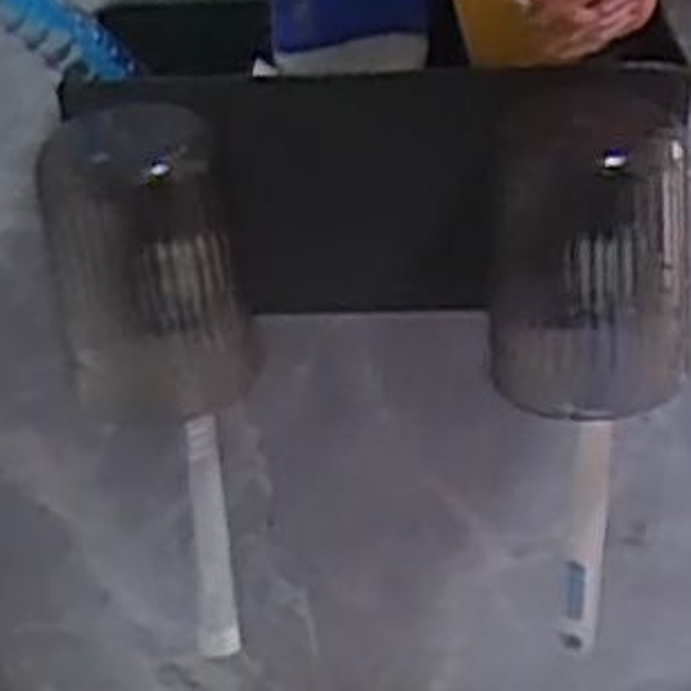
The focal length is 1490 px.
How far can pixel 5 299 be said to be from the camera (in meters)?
0.635

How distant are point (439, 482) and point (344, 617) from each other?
87mm

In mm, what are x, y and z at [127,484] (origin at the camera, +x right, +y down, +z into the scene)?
(-102, 65, 692)

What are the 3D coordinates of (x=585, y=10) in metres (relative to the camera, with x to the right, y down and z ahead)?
(0.078, -0.110, 0.486)

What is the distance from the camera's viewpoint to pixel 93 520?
0.708 m

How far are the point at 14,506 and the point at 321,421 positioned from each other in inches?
6.02

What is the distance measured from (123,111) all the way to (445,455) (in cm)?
26.5

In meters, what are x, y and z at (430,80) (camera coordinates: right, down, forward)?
(0.028, -0.089, 0.495)

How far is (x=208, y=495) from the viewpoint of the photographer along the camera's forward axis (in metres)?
0.571

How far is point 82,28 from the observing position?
0.503 meters

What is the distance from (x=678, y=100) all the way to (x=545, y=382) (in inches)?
4.09

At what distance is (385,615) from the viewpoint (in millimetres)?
728

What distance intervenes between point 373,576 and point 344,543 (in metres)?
0.022

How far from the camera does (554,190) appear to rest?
0.480 m

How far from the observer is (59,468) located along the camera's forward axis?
69.0 cm

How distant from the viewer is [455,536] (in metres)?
0.707

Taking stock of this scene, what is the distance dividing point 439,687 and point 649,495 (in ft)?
0.497

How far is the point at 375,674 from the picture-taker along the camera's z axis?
74.8cm
